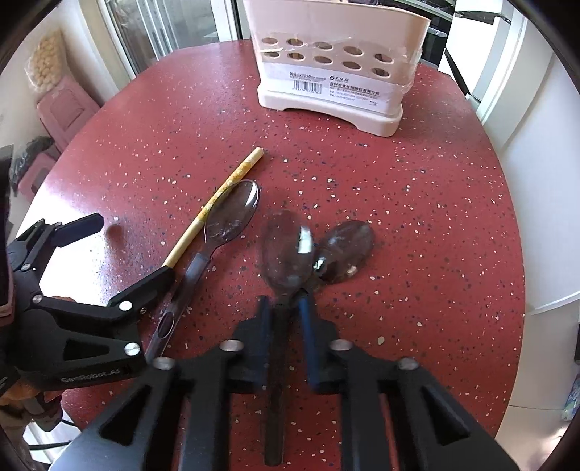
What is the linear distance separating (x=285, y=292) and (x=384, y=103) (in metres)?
0.18

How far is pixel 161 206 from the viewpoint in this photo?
0.540ft

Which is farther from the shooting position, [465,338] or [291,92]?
[291,92]

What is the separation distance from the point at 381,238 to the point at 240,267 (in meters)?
0.10

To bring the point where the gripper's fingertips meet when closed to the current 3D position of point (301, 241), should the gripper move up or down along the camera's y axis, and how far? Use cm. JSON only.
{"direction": "up", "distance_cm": 4.0}

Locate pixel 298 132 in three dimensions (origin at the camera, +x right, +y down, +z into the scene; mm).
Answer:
(13, -107, 187)

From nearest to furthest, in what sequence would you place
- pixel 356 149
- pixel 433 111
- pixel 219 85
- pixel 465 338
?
pixel 465 338 → pixel 356 149 → pixel 433 111 → pixel 219 85

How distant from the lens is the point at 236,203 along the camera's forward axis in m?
0.15

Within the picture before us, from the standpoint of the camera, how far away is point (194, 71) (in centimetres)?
28.5

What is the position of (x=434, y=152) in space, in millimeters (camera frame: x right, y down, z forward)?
(153, -97, 174)

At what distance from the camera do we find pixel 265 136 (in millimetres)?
187

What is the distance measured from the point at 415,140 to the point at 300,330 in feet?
0.68

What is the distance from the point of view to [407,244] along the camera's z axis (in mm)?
139

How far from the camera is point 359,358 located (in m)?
0.07

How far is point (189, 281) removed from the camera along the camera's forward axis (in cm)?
13.5

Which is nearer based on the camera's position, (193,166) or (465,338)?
(465,338)

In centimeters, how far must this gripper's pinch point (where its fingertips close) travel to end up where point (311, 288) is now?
2.0

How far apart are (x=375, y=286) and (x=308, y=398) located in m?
0.08

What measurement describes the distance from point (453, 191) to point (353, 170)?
99 mm

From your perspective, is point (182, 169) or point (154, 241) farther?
point (182, 169)

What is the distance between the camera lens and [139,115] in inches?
9.45

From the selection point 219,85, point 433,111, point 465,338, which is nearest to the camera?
point 465,338

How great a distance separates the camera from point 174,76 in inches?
11.37

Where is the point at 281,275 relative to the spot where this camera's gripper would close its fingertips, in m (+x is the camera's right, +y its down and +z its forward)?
(-0.002, -0.020, 0.002)

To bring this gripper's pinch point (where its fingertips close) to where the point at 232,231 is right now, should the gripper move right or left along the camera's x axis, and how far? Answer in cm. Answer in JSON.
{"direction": "left", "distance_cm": 3.4}

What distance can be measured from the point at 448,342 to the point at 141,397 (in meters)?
0.17

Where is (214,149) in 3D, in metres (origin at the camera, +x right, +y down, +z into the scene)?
(-0.064, -0.090, 0.185)
